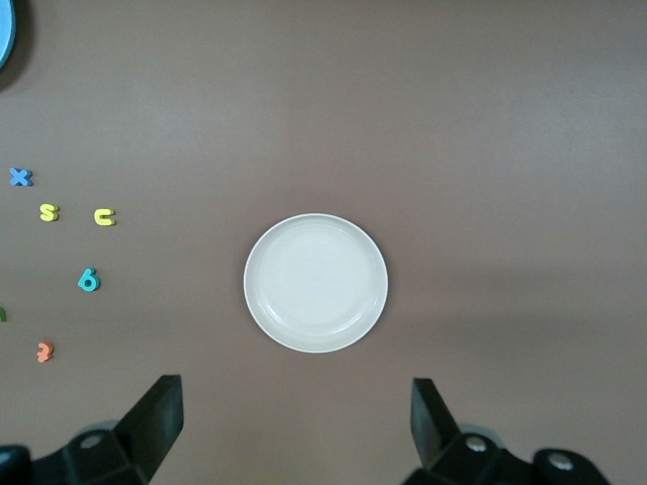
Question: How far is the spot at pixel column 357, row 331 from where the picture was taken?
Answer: Looks like 0.554 m.

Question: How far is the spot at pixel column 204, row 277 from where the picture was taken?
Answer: Looks like 0.567 m.

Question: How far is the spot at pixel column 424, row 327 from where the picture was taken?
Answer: Looks like 0.567 m.

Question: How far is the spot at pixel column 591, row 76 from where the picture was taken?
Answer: Looks like 0.506 m.

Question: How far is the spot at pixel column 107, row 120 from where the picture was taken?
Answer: Looks like 0.534 m.

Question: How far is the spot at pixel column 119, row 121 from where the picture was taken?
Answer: Looks like 0.533 m.

